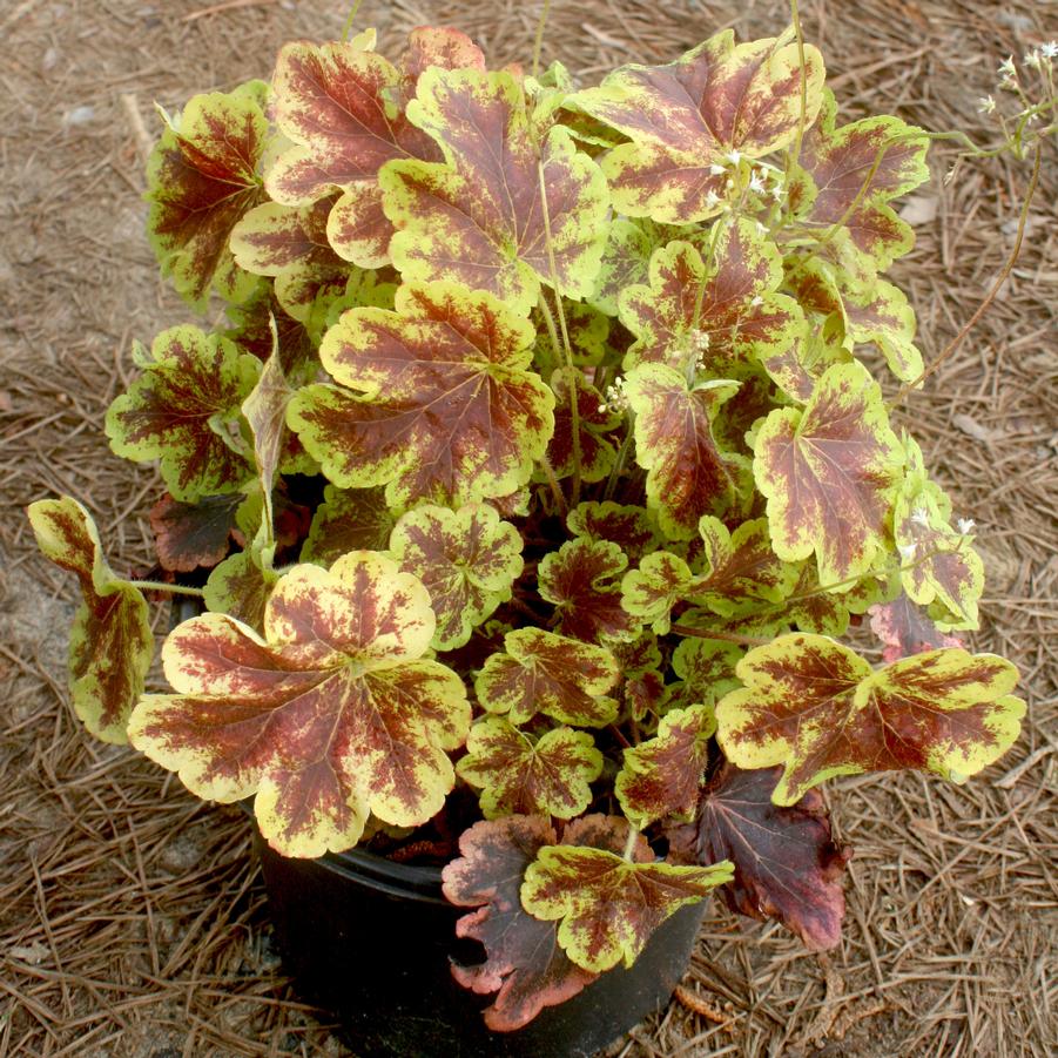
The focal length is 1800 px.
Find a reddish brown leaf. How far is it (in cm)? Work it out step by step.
Pixel: (507, 924)
Opposite edges: (486, 823), (529, 1021)
Apparent span = √((529 - 486)² + (1021 - 823)²) = 203 px
True span ≈ 7.0 cm
Depth = focal length · true span / apparent span = 1800 · 7.0 / 203 = 62.1 cm
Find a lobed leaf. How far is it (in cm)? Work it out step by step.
Pixel: (312, 706)
Opposite edges: (129, 736), (460, 685)
Apparent span = √((460 - 129)² + (736 - 685)²) = 335 px
True span ≈ 10.6 cm
Depth = focal length · true span / apparent span = 1800 · 10.6 / 335 = 57.0 cm
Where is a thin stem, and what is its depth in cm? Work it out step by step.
Pixel: (565, 344)
Opposite edges: (539, 161), (574, 506)
Apparent span = √((574 - 539)² + (506 - 161)²) = 347 px
True span ≈ 12.1 cm
Depth = focal length · true span / apparent span = 1800 · 12.1 / 347 = 62.8 cm
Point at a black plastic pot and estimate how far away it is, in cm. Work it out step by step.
Pixel: (409, 955)
Opposite edges: (275, 923), (662, 1004)
Apparent span = √((662 - 275)² + (1004 - 923)²) = 395 px
True span ≈ 16.0 cm
Depth = focal length · true span / apparent span = 1800 · 16.0 / 395 = 72.9 cm
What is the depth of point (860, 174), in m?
0.665
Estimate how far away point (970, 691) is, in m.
0.579
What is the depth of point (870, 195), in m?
0.666
